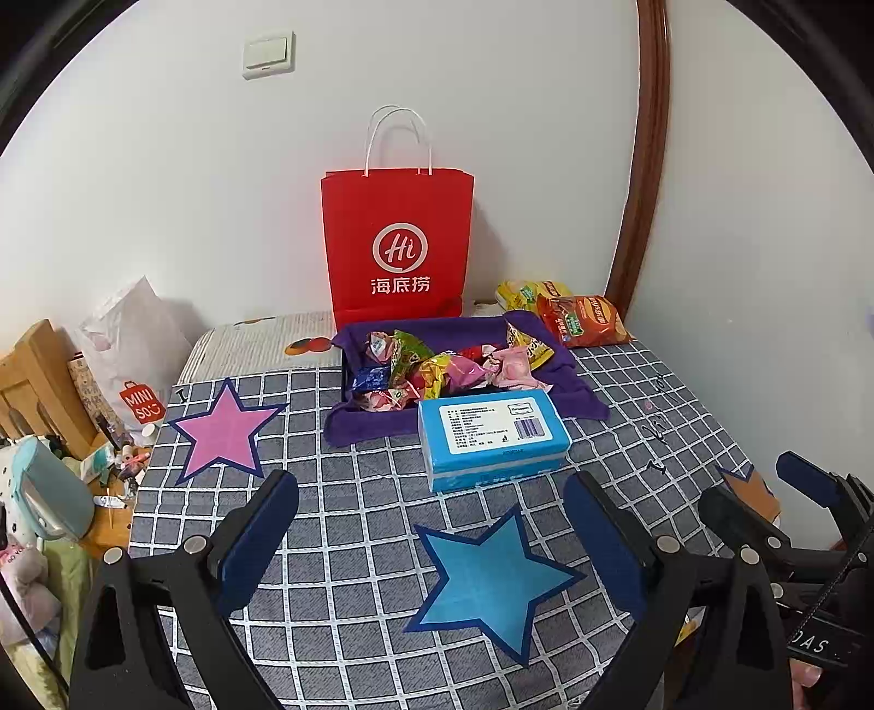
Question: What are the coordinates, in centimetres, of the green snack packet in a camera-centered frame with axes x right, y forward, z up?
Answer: (-2.4, 41.8, 3.4)

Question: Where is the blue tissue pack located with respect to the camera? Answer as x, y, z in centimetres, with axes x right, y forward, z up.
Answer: (4.8, 33.4, -6.2)

